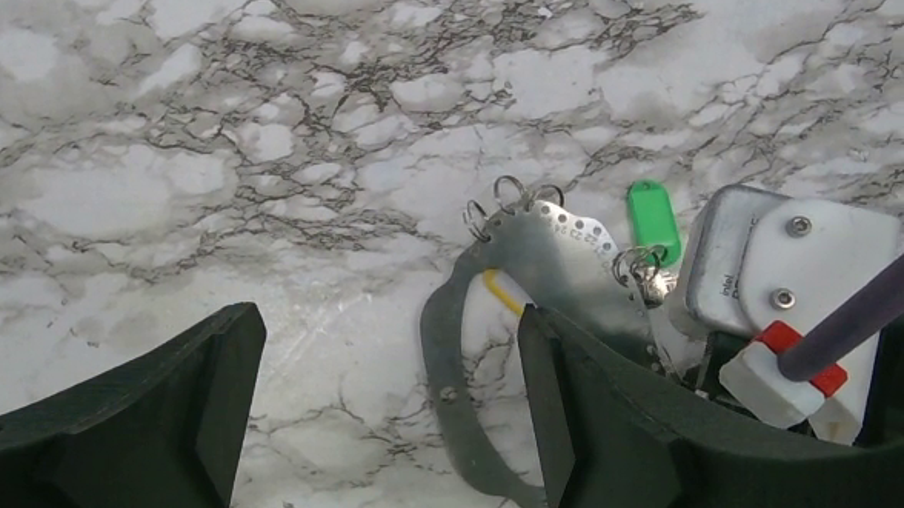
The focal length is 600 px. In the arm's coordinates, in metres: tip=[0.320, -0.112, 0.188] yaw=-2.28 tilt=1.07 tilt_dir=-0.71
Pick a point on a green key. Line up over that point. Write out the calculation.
Green key: at (649, 205)
Spot straight below the gripper: (404, 344)
Offset right in the image ≈ 0.133 m
Offset up in the image ≈ 0.074 m
Image right, in the arm's axes = (cos(yaw), sin(yaw)) = (cos(-2.28), sin(-2.28)) = (-0.651, -0.759)
Image up, in the arm's axes = (-sin(yaw), cos(yaw)) = (0.759, -0.651)
Move = offset right × image right + offset up × image up = 0.133 × (-0.651, -0.759) + 0.074 × (0.759, -0.651) = (-0.030, -0.149) m
New position = tip + move = (0.320, -0.112) + (-0.030, -0.149) = (0.290, -0.261) m
Distance to move = √((-0.030)² + (-0.149)²) = 0.152 m
Lined up already (within 0.02 m)? 0.152 ≥ 0.02, so no
